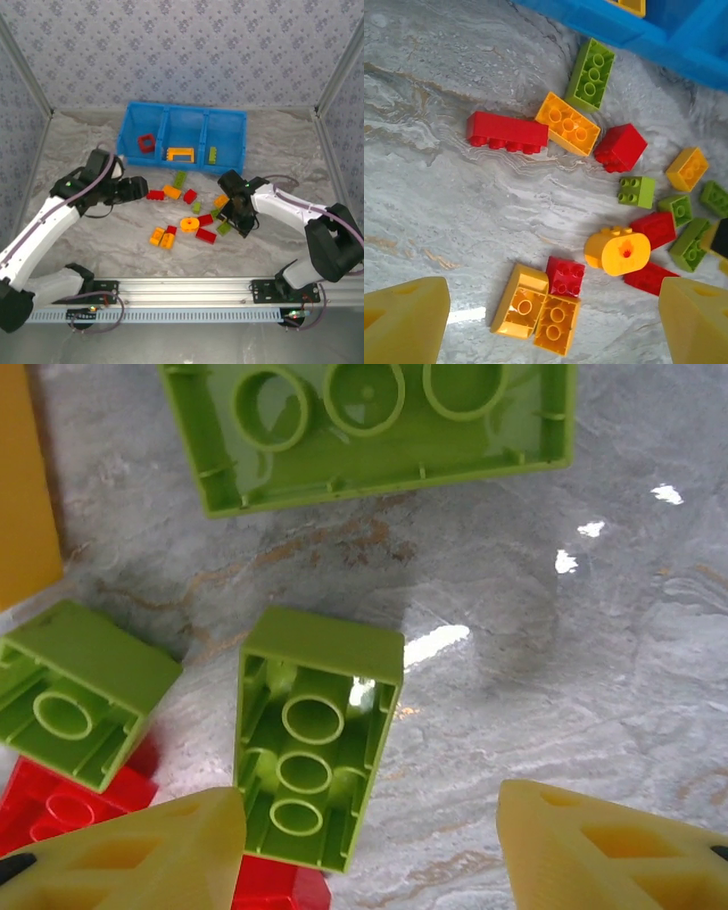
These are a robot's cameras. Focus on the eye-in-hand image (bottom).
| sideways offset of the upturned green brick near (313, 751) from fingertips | Left 12mm |
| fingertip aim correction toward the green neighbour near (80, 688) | Left 63mm; up 21mm |
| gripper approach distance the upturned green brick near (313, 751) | 8mm |
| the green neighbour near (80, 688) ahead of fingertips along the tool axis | 13mm |
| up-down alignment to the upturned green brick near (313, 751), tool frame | Up 8mm |
